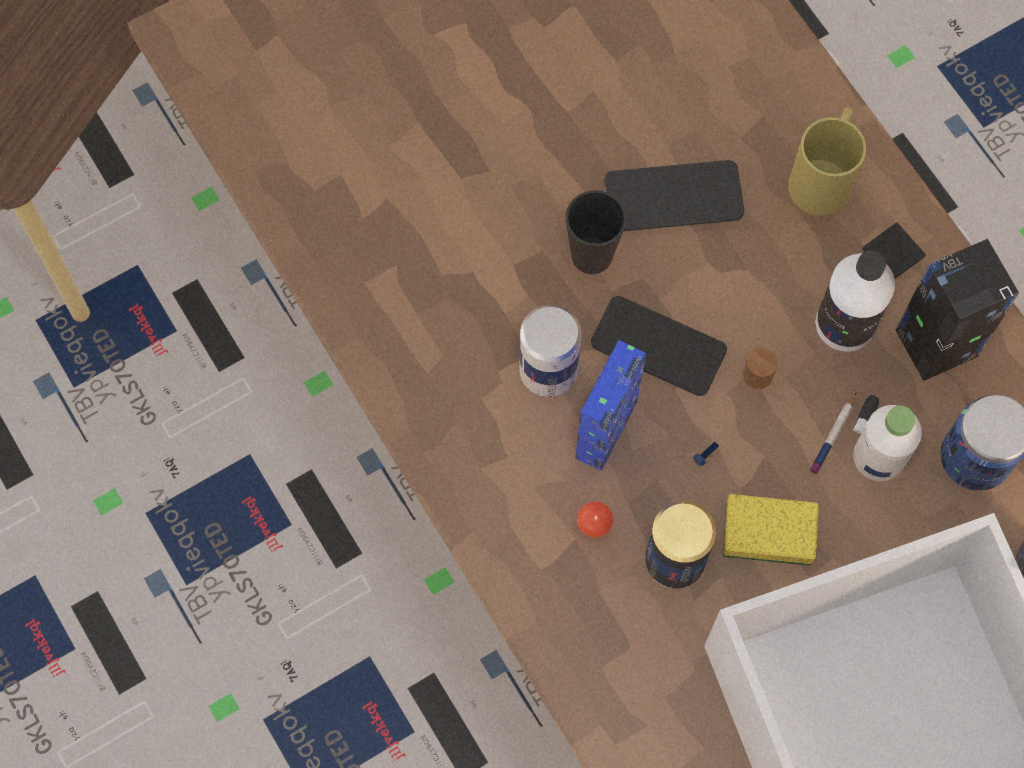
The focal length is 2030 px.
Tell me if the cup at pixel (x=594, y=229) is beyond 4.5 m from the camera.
No.
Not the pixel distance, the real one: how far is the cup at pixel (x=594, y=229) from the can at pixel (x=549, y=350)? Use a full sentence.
Between the cup at pixel (x=594, y=229) and the can at pixel (x=549, y=350), the distance is 0.22 m.
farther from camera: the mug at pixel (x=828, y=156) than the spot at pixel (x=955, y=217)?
No.
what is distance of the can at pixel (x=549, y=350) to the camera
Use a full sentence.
The can at pixel (x=549, y=350) appears at a camera distance of 2.18 m.
